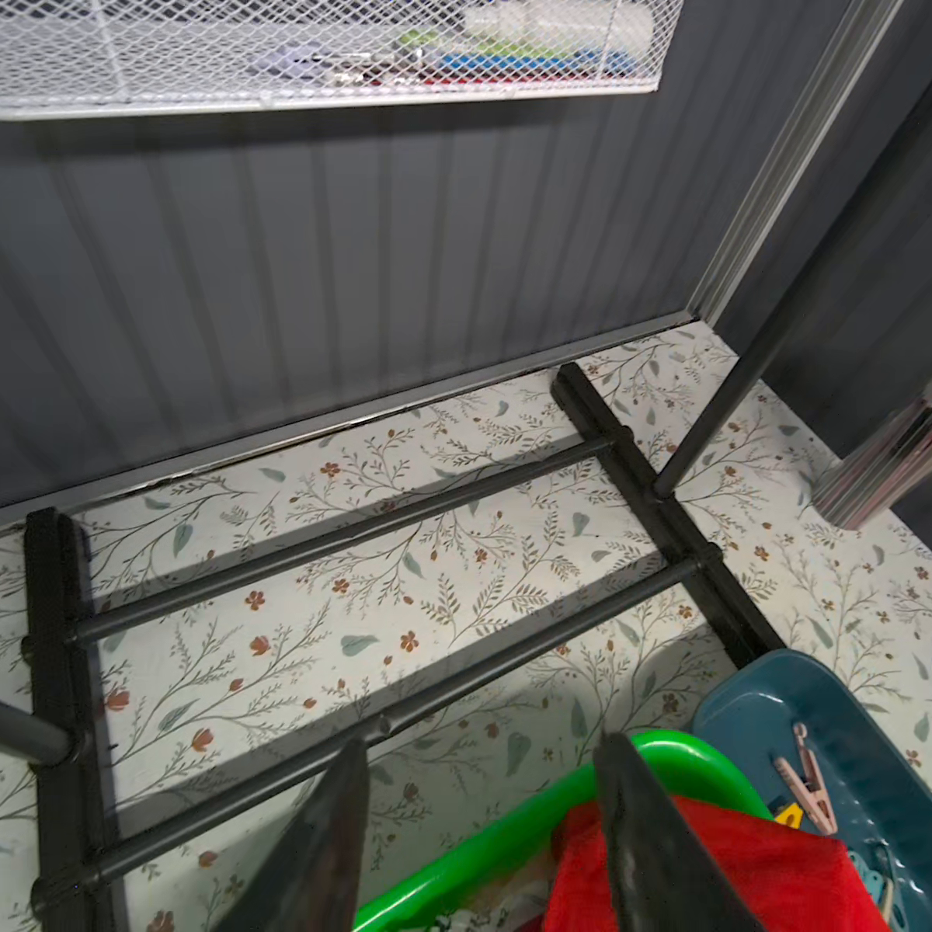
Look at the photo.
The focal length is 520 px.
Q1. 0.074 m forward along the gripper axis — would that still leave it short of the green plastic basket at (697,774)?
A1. Yes.

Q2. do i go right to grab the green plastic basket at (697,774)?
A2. Yes.

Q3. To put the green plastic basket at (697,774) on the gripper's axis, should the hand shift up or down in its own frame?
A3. Down.

